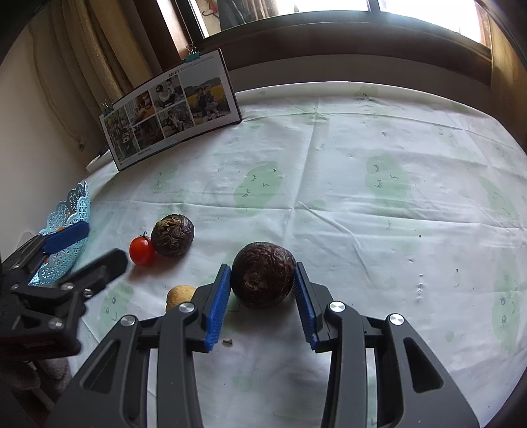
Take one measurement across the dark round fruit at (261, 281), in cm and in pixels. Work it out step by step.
True size ≈ 3.9 cm
Edges: (258, 308), (267, 242)
Size in the image = √((267 - 258)² + (308 - 242)²) = 67 px
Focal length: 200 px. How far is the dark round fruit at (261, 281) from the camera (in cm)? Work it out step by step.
Distance = focal length · true size / size in the image = 200 · 3.9 / 67 = 11.6 cm
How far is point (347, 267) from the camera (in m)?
0.12
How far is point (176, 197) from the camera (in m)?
0.22
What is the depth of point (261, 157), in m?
0.22
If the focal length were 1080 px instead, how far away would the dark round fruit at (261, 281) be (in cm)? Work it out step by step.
Distance = focal length · true size / size in the image = 1080 · 3.9 / 67 = 62.9 cm
